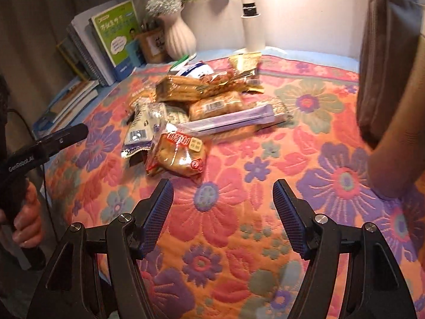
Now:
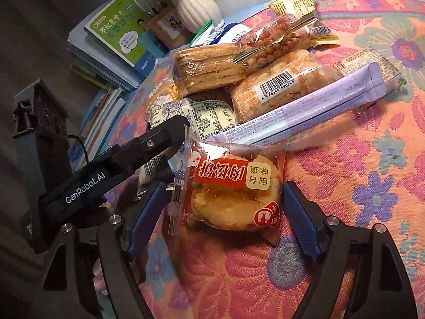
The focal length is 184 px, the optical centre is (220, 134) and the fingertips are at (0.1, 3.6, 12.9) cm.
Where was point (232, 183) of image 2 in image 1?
[182, 145]
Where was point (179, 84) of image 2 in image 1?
[160, 93]
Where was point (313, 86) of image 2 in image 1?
[233, 110]
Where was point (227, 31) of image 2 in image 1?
[197, 67]
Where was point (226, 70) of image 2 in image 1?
[190, 93]
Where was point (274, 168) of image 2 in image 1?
[204, 145]
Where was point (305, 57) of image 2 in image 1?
[234, 95]
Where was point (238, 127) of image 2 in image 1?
[188, 123]
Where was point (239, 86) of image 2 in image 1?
[195, 103]
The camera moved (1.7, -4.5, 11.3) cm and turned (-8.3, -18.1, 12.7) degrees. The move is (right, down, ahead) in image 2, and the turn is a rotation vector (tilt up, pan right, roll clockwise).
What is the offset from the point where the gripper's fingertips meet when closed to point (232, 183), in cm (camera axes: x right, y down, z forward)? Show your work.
Same point in image 1: (182, 145)
Lens distortion: small
With the camera's turn undone = (182, 145) rotated by (8.3, 18.1, -12.7) degrees = (241, 120)
Disparity in y = 120 - 183 = -63 px
Pixels from centre = 120 - 134 = -14 px
Depth = (focal length × move down - pixels from centre × move ahead) / disparity = (184 × (-4.5) - (-14) × 11.3) / (-63) = (-828 - (-158.2)) / (-63) = -669.8 / (-63) = 10.6 cm
Right of the camera = (x - centre x) × depth / focal length = (232 - 220) × 10.6 / 184 = 0.7 cm
Down from the camera = (y - centre y) × depth / focal length = (183 - 134) × 10.6 / 184 = 2.8 cm
From the fingertips = (right, down, depth) - fingertips = (0.7, 2.8, 10.6) - (0.1, 3.6, 12.9) = (0.6, -0.8, -2.3) cm
Would closing now pinch that exact spot? maybe
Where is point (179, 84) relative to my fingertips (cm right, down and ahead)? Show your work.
Same point in image 1: (160, 93)
Lens distortion: too large to triangulate
Estimated depth ≈ 16.8 cm
Right of the camera ≈ -4.0 cm
Down from the camera ≈ -4.8 cm
From the fingertips = (right, down, depth) - fingertips = (-4.0, -4.8, 16.8) - (0.1, 3.6, 12.9) = (-4.1, -8.4, 3.9) cm
Would closing now pinch that exact spot? no
